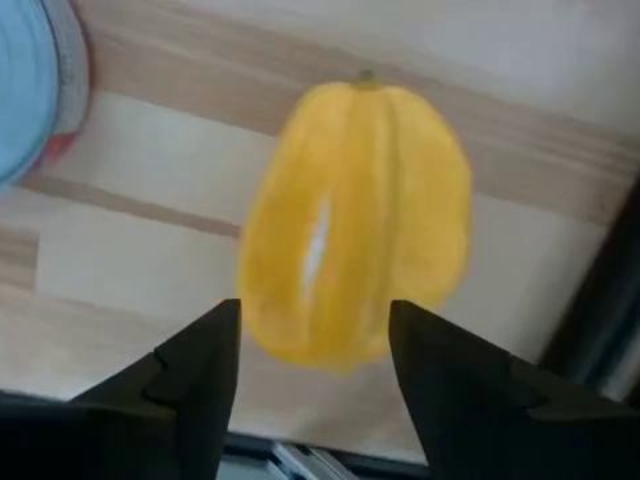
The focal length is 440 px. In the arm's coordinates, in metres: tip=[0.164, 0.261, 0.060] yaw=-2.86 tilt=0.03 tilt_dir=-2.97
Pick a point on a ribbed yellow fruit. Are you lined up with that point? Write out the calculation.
Ribbed yellow fruit: pixel (356, 232)
Spot straight below the gripper: (310, 287)
Gap right in the image ≈ 0.012 m
Gap up in the image ≈ 0.016 m
Image right, in the arm's axes = (cos(yaw), sin(yaw)) = (cos(-2.86), sin(-2.86)) = (-0.961, -0.278)
Image up, in the arm's axes = (-sin(yaw), cos(yaw)) = (0.278, -0.961)
Move = gap right × image right + gap up × image up = 0.012 × (-0.961, -0.278) + 0.016 × (0.278, -0.961) = (-0.007, -0.019) m
Target = tip + move = (0.164, 0.261) + (-0.007, -0.019) = (0.157, 0.242) m
Distance to move = √((-0.007)² + (-0.019)²) = 0.02025 m
Lined up (within 0.02 m)? 0.02025 ≥ 0.02, so no
